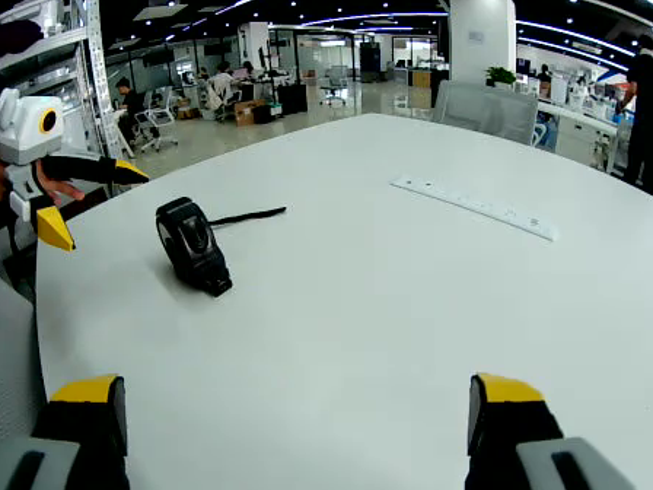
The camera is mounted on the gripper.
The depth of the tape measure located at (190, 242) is 28.6 centimetres.
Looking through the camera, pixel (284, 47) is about 530.1 centimetres away.
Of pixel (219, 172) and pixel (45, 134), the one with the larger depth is pixel (219, 172).
